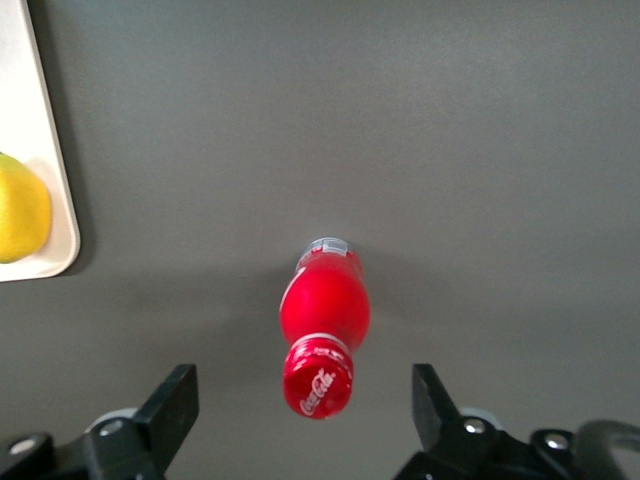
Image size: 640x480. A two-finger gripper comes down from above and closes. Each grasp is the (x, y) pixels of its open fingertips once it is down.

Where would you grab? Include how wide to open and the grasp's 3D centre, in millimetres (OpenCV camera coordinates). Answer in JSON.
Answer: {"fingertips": [[265, 333], [376, 340]], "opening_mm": 49, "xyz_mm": [-2, 42, 170]}

